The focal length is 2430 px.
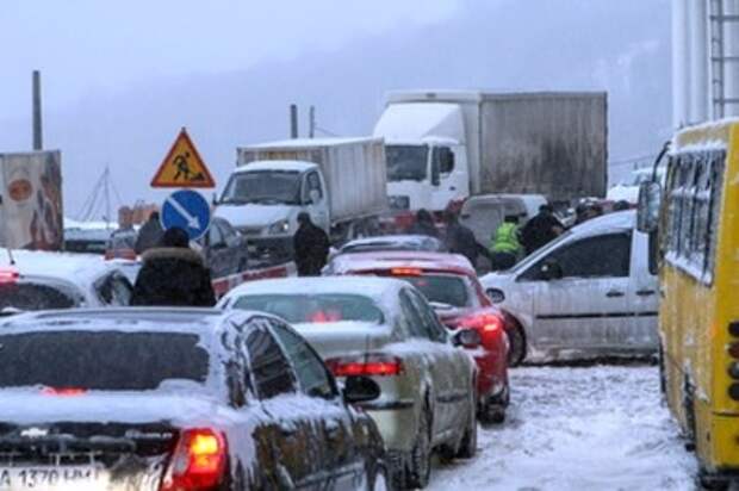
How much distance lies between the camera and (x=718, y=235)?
1386 centimetres

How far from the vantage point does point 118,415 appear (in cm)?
970

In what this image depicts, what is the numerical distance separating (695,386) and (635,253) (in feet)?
42.5

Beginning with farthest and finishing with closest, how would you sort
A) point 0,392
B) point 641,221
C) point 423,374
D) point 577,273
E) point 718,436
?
1. point 577,273
2. point 641,221
3. point 423,374
4. point 718,436
5. point 0,392

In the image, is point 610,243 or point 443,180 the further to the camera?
point 443,180

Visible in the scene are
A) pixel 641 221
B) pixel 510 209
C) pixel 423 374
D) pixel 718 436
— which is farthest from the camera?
pixel 510 209

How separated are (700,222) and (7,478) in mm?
6727

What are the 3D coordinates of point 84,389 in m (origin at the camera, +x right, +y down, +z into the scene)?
(-1.19, 0.60, 10.16)

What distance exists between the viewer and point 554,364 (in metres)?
28.2

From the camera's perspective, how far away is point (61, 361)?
1040cm

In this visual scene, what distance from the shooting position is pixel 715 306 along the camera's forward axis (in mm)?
13641

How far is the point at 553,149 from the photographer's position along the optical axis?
5566 cm

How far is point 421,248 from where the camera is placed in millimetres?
31766

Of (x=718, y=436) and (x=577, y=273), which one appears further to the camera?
(x=577, y=273)

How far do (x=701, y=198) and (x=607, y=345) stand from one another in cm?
1218

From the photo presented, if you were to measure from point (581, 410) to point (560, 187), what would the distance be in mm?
33665

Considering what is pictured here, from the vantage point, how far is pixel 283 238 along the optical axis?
42.4m

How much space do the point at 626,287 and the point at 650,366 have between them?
963 millimetres

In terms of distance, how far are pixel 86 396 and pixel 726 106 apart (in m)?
15.9

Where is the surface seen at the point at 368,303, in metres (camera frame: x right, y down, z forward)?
(0.00, 0.39, 16.33)

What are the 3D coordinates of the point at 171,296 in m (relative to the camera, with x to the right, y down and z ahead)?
(-1.59, 0.41, 19.47)

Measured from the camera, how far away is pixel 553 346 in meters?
27.5
